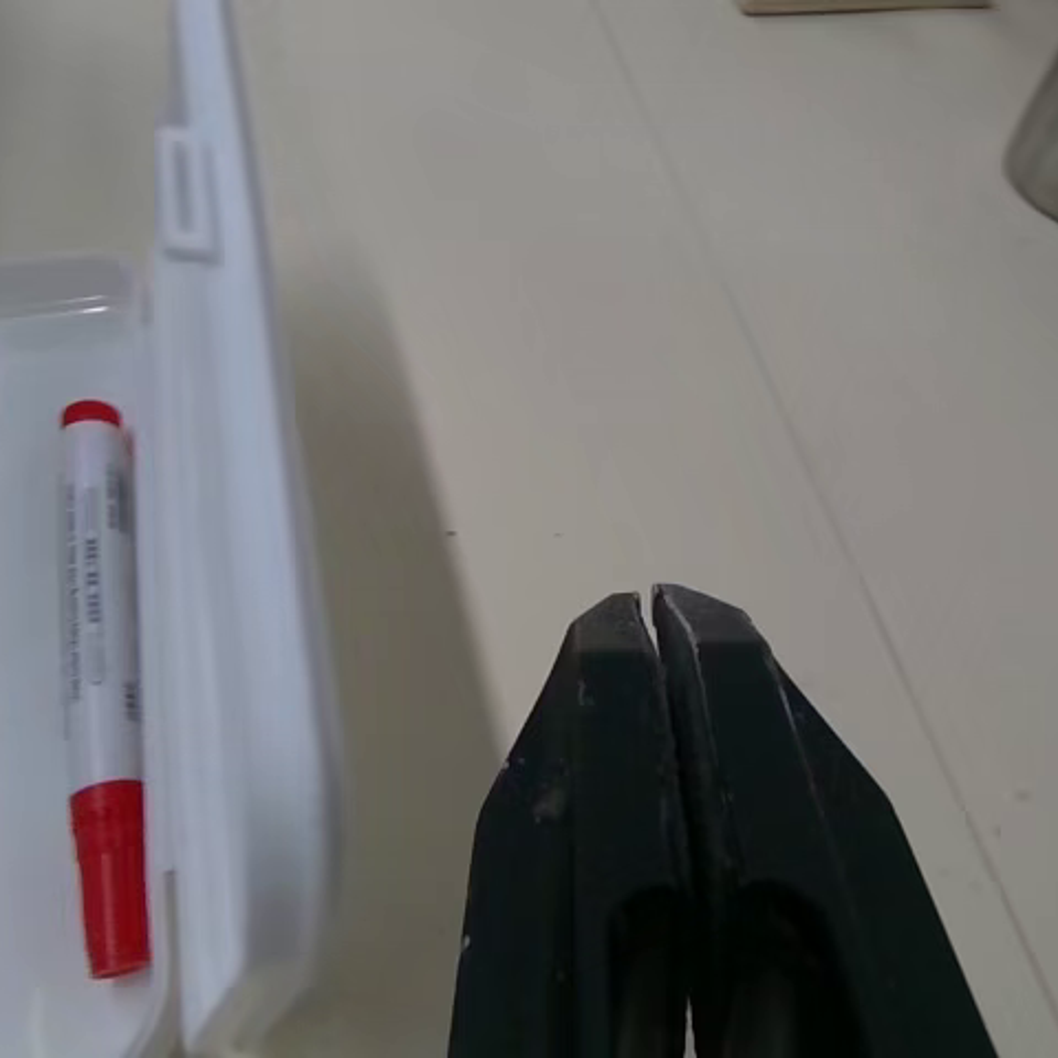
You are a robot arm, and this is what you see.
I'm curious how wide the red marker @ (100, 556) is. (Unit: inches) Number only. 0.5
The red marker @ (100, 556) vs the lid @ (241, 660), which is nearer the lens? lid
